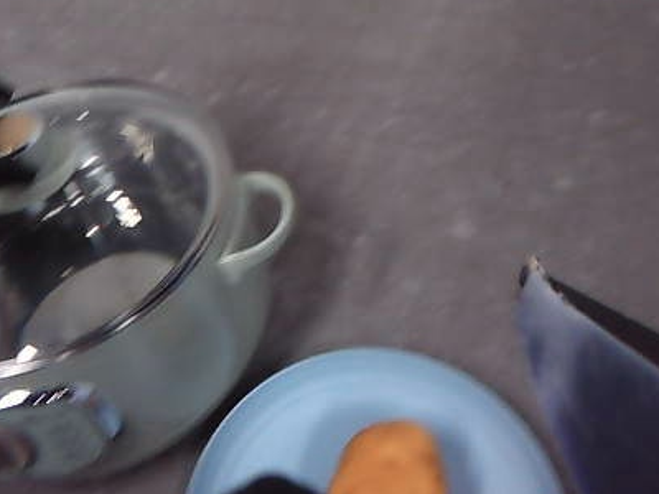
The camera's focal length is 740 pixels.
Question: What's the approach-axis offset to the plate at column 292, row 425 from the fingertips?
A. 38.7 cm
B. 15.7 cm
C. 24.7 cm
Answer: C

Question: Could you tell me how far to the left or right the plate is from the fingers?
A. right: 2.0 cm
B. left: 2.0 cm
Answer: A

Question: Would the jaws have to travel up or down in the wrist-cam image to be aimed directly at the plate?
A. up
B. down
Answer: B

